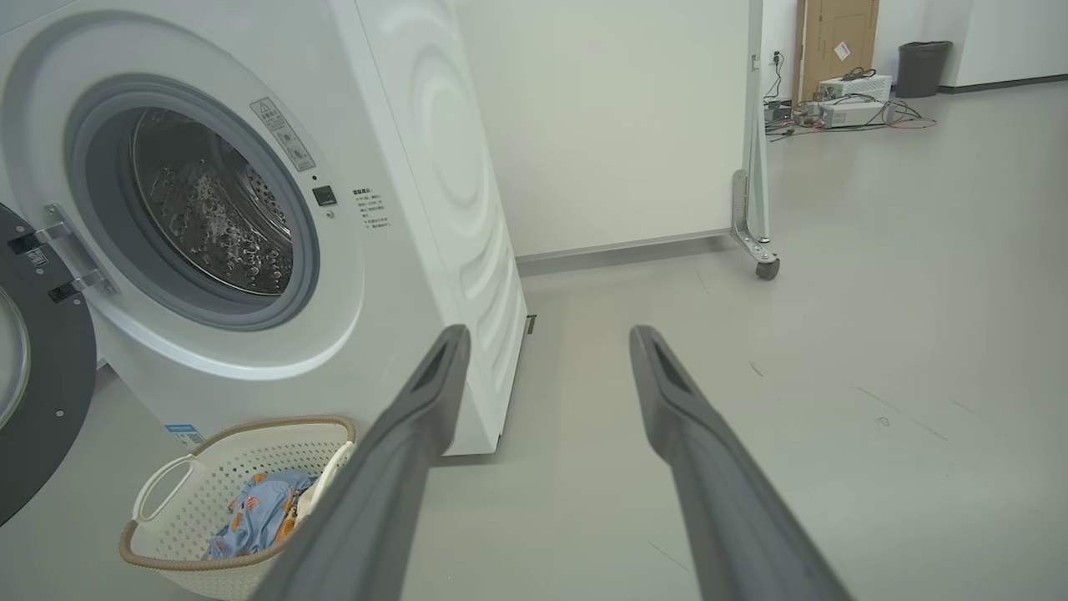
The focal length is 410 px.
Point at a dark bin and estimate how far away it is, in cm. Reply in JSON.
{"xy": [921, 63], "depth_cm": 215.9}
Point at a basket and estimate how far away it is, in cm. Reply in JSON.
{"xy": [302, 443], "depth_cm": 64.0}
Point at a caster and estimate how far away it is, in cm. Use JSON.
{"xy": [765, 268], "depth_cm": 93.9}
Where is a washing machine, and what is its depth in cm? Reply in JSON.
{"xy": [254, 214], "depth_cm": 58.9}
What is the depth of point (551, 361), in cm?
85.2
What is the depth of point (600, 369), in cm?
79.9
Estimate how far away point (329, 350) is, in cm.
56.5
